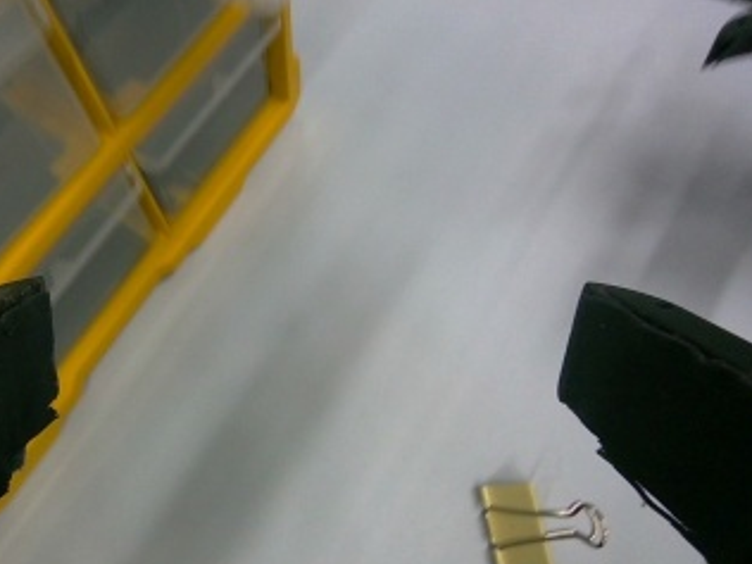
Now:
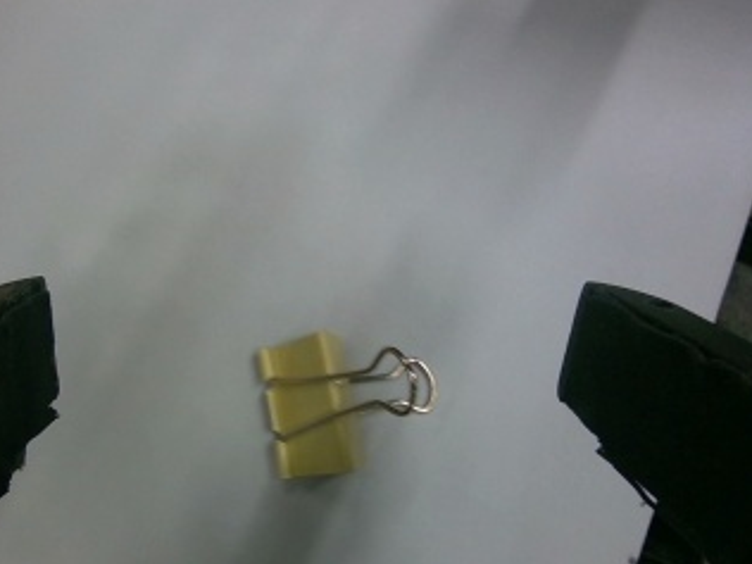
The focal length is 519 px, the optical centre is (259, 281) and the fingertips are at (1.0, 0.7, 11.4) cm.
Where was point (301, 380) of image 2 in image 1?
[513, 510]
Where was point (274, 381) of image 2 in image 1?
[492, 508]
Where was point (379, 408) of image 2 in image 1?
[578, 540]
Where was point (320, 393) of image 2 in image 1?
[529, 522]
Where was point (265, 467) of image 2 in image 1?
[484, 563]
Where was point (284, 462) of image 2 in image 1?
[500, 563]
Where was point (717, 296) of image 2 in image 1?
out of view
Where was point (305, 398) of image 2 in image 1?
[517, 522]
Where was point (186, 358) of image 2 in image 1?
[428, 483]
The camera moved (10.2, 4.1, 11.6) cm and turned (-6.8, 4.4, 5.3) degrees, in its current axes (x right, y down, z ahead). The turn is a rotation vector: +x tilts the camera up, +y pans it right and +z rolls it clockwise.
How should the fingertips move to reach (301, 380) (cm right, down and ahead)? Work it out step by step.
Same point in image 1: (513, 510)
Lens distortion: small
Corrected for the turn = (513, 510) rotated by (6.8, -4.4, -5.3) degrees = (472, 413)
Disparity in x = 472 - 301 = 171 px
Pixels from centre = 472 - 259 = 213 px
Depth = (focal length · move right - pixels from centre · move ahead) / disparity = (519 · 10.2 - 213 · 11.6) / 171 = (5293.8 - 2470.8) / 171 = 2823 / 171 = 16.5 cm
Right of the camera = (x - centre x) · depth / focal length = (301 - 259) · 16.5 / 519 = 1.3 cm
Down from the camera = (y - centre y) · depth / focal length = (380 - 281) · 16.5 / 519 = 3.1 cm
Offset = (right, down, depth) - fingertips = (1.3, 3.1, 16.5) - (1.0, 0.7, 11.4) = (0.3, 2.4, 5.1) cm
If I closed now, would that point be between the fingertips? no
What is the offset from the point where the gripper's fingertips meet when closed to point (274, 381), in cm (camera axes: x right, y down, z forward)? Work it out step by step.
Same point in image 1: (492, 508)
Lens distortion: small
Corrected for the turn = (492, 508) rotated by (6.8, -4.4, -5.3) degrees = (453, 414)
Disparity in x = 453 - 274 = 179 px
Pixels from centre = 453 - 259 = 194 px
Depth = (focal length · move right - pixels from centre · move ahead) / disparity = (519 · 10.2 - 194 · 11.6) / 179 = (5293.8 - 2250.4) / 179 = 3043.4 / 179 = 17.0 cm
Right of the camera = (x - centre x) · depth / focal length = (274 - 259) · 17.0 / 519 = 0.5 cm
Down from the camera = (y - centre y) · depth / focal length = (381 - 281) · 17.0 / 519 = 3.3 cm
Offset = (right, down, depth) - fingertips = (0.5, 3.3, 17.0) - (1.0, 0.7, 11.4) = (-0.5, 2.6, 5.6) cm
If I closed now, would that point be between the fingertips? no
